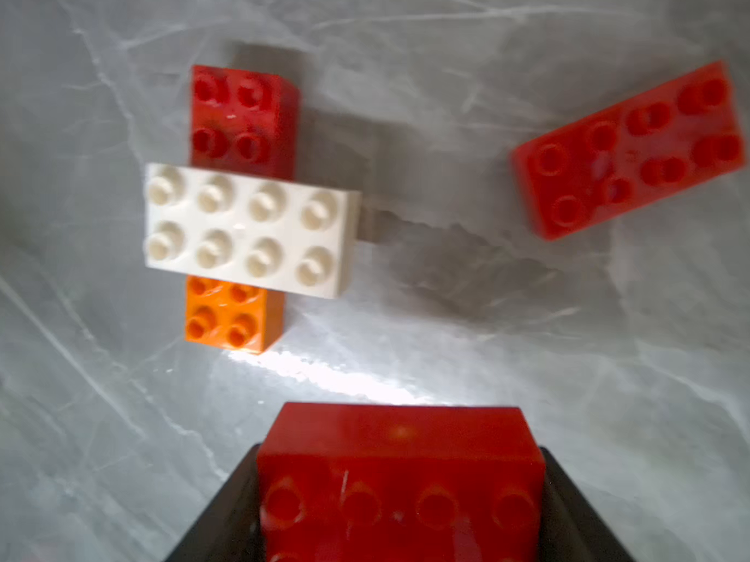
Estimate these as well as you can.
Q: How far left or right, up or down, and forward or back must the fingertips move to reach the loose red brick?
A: Expressed in the hand's own frame, the displacement to the loose red brick is 7.1 cm to the right, 6.4 cm up and 5.5 cm forward.
